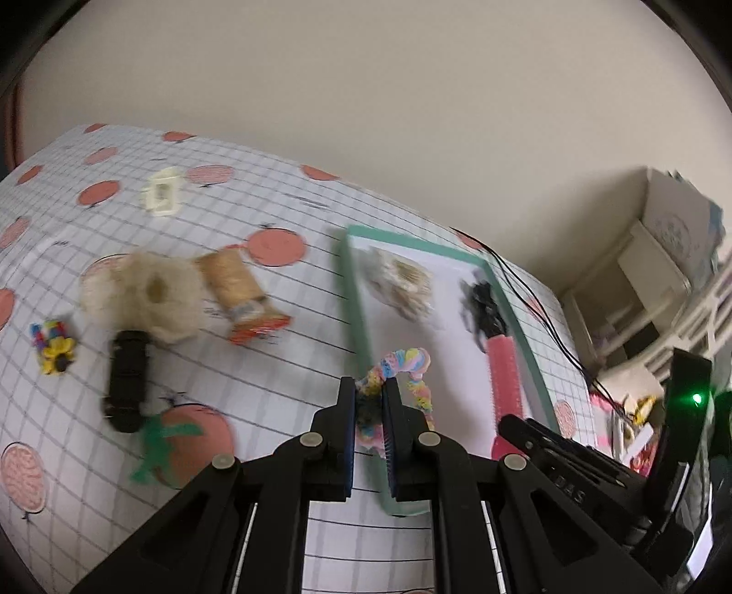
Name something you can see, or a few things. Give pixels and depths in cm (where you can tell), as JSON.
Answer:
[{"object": "small many-colored flower toy", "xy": [52, 347]}, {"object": "black clip", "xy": [128, 379], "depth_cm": 13.1}, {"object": "cream square clip", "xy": [161, 197], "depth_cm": 22.7}, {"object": "brown roll", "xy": [233, 283], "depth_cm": 20.8}, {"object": "cream fluffy scrunchie", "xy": [146, 292], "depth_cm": 16.0}]

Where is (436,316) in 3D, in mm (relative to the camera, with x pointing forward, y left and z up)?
(313, -81, -2)

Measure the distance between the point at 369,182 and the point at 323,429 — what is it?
1.503 ft

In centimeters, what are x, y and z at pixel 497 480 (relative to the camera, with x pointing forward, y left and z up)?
(6.2, -3.7, -4.6)

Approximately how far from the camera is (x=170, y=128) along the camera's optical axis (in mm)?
346

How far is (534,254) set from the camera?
0.532m

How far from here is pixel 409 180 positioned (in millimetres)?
452

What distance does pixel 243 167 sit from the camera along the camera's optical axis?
350 mm

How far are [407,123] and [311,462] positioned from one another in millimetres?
479

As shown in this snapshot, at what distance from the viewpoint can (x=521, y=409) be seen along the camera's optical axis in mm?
189

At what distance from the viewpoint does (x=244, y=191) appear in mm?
318

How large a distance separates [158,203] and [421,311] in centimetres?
31.0

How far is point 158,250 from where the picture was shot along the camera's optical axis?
221mm

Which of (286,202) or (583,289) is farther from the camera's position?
(583,289)

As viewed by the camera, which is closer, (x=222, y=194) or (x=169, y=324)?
(x=169, y=324)

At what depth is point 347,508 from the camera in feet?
0.543

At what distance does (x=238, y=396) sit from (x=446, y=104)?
0.487 m

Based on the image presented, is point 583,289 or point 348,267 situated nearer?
point 348,267
